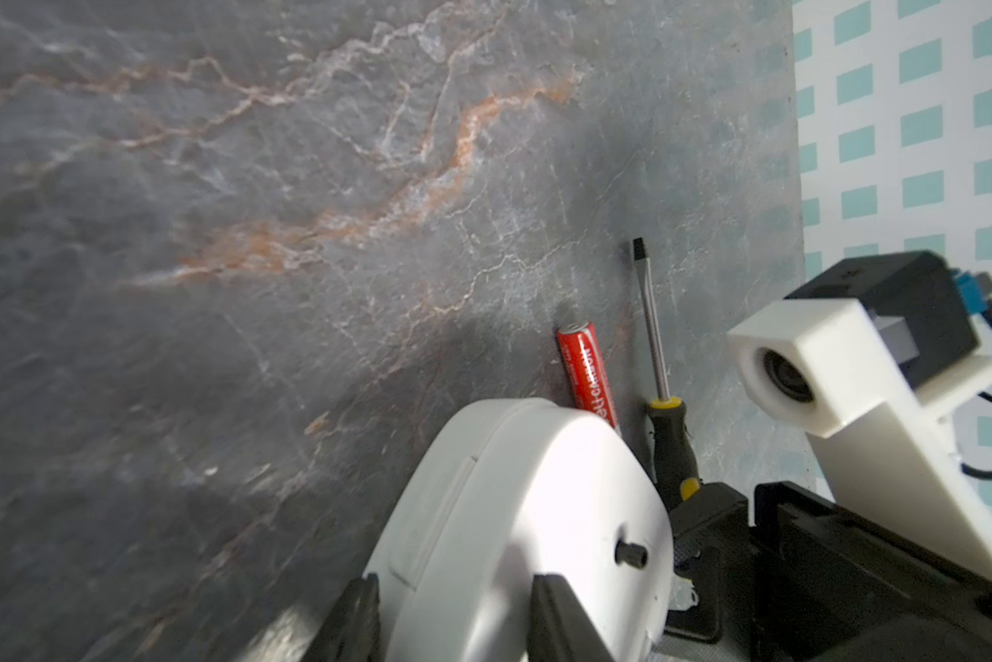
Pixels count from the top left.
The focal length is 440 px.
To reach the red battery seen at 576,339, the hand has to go right.
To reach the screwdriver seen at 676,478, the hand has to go right.
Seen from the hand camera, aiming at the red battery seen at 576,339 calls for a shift up.
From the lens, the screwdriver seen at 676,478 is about 207 mm away.
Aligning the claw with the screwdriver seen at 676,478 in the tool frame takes 107 mm right and 54 mm down.
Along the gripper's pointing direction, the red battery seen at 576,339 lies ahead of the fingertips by 85 mm.
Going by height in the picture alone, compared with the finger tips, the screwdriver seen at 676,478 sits higher.
